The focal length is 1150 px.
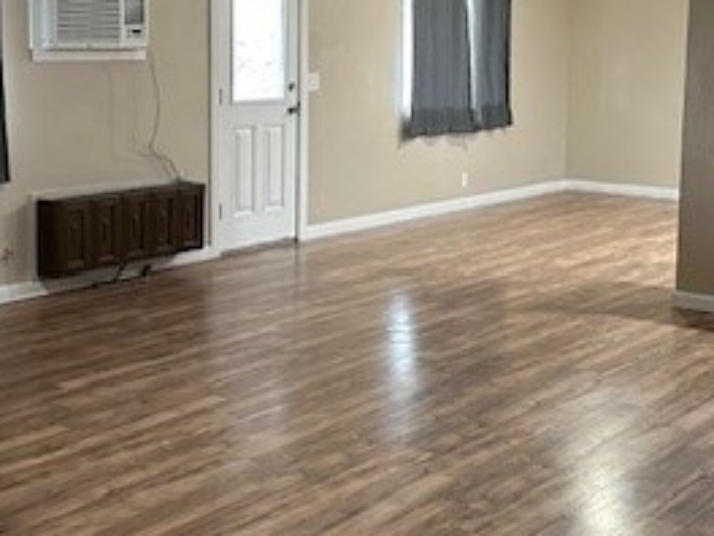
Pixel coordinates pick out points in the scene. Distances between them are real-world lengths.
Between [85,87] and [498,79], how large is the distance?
4.28 meters

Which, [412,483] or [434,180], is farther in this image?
[434,180]

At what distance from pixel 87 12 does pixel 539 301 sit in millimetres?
3019

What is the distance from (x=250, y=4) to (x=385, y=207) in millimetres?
2101

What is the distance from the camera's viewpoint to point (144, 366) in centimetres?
513

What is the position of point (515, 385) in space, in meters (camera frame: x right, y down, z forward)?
(0.67, 0.49, 4.90)

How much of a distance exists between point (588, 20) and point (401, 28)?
2.65 metres

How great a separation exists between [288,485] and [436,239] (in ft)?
15.5

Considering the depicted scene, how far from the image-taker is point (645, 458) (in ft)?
13.3

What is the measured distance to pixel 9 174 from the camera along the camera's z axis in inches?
244

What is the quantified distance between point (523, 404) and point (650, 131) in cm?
632

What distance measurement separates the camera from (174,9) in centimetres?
699

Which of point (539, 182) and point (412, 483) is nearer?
point (412, 483)

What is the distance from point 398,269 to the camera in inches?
288

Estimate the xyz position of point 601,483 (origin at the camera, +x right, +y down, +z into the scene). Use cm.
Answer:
(80, 70, 383)

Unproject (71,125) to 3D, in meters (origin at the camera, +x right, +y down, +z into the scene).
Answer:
(-1.62, -0.81, 6.52)

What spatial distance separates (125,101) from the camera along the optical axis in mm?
6799

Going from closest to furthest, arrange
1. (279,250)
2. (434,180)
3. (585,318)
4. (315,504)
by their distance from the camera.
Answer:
1. (315,504)
2. (585,318)
3. (279,250)
4. (434,180)

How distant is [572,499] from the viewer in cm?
370

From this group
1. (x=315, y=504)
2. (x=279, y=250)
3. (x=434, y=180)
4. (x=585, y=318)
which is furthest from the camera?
(x=434, y=180)

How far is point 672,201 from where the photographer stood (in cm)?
1018

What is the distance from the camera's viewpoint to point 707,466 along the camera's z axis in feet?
13.1

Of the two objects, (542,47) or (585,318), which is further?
(542,47)
